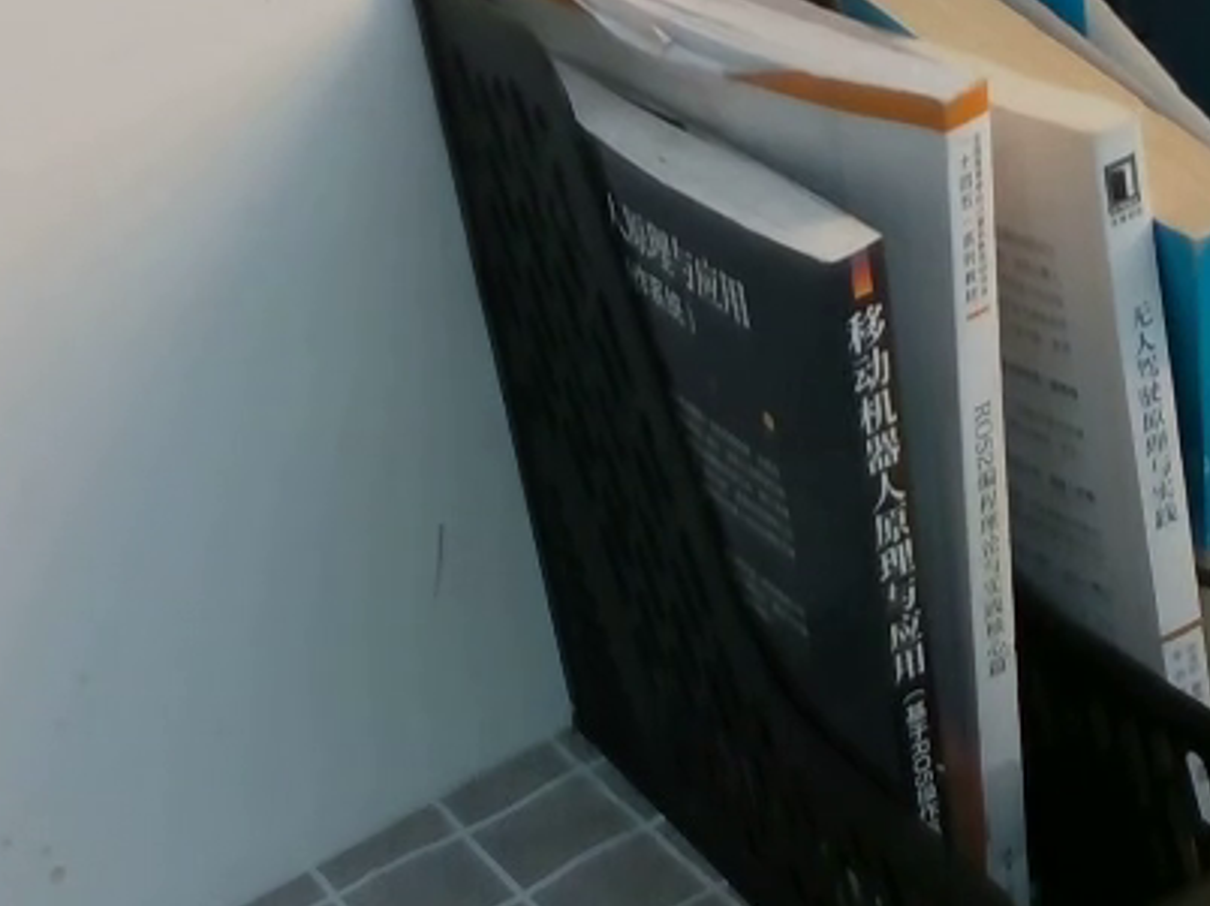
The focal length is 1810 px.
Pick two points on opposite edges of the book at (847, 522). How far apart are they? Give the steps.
True span ≈ 16.6 cm
Endpoints: (714, 141), (939, 783)
Apparent span = √((939 - 714)² + (783 - 141)²) = 680 px
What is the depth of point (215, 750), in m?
0.58
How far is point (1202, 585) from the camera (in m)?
0.49
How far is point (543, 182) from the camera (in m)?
0.47
